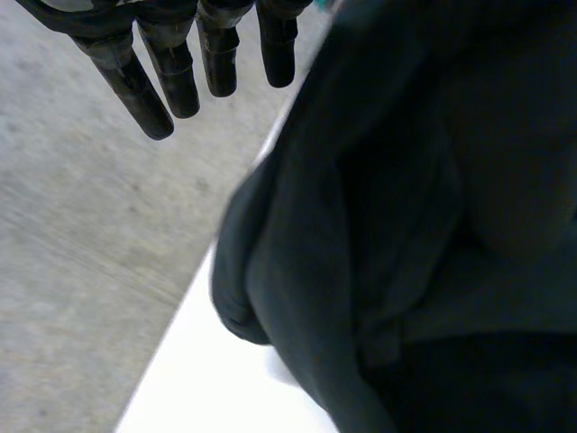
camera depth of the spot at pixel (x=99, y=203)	56.9 centimetres
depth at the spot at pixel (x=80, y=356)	51.3 centimetres
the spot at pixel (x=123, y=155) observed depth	60.6 centimetres
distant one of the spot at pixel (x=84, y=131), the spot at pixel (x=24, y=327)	the spot at pixel (x=84, y=131)
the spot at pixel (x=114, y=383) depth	53.4 centimetres
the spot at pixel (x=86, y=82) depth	58.5 centimetres
